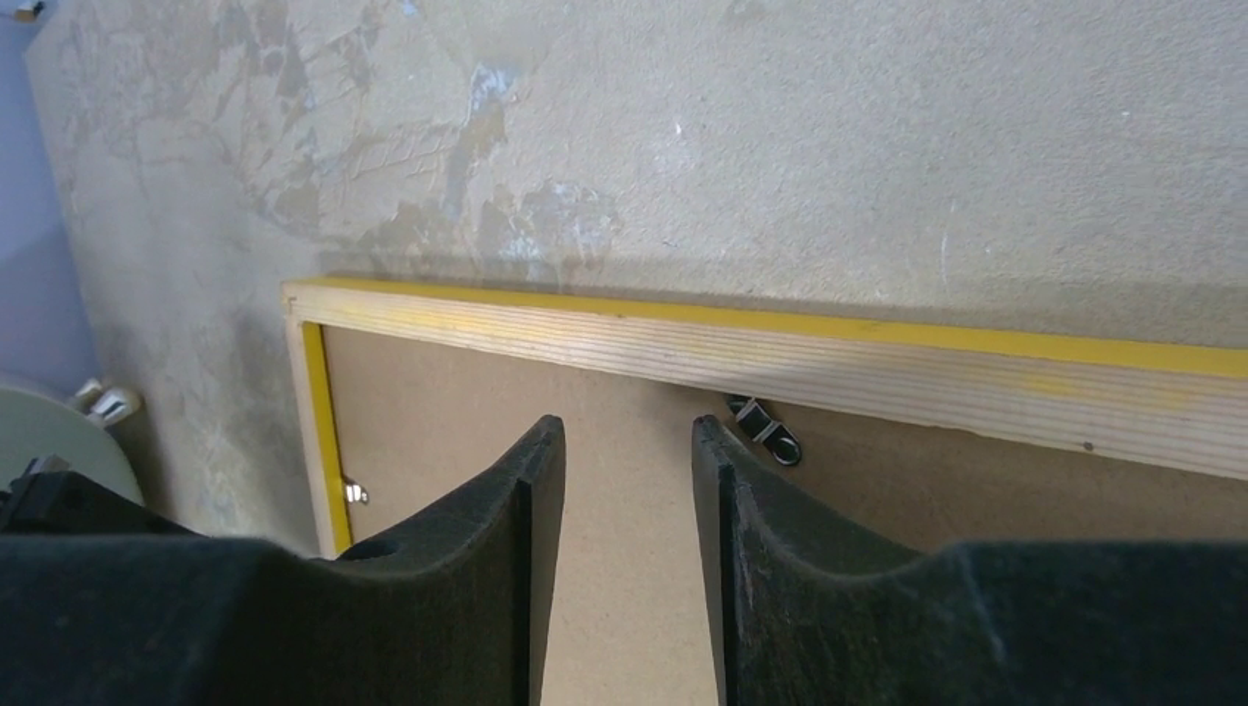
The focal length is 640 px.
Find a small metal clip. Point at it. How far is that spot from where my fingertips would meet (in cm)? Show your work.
Where the fingertips would meet: pixel (628, 429), depth ≈ 15.0 cm
Small metal clip: pixel (764, 430), depth ≈ 14.4 cm
Ahead = object depth − fingertip depth = 14.4 − 15.0 = -0.6 cm
Right of the fingertips ≈ 3.1 cm
Down from the fingertips ≈ 0.0 cm
Straight-line distance = √(ahead² + right² + down²) = √((-0.6)² + 3.1² + 0.0²) = 3.2 cm
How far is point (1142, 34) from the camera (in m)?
0.099
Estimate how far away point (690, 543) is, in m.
0.168
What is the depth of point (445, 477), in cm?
23.1
